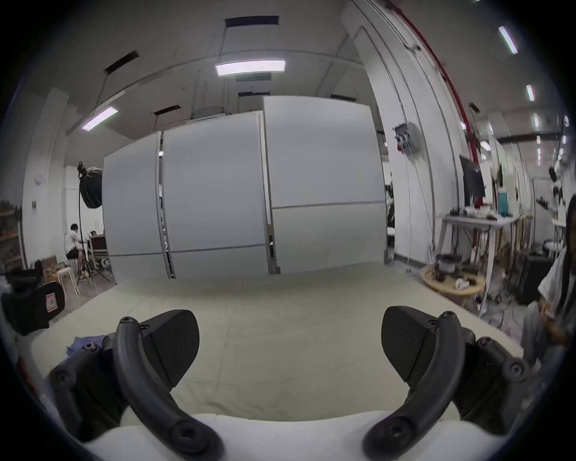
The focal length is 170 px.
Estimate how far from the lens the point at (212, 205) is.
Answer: Approx. 1.40 metres
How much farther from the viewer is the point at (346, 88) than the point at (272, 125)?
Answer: Approx. 3.62 metres
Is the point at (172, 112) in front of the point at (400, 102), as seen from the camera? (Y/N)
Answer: N
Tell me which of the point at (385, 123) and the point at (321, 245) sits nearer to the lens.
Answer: The point at (321, 245)
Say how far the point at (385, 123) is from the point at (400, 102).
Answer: Approx. 0.44 metres
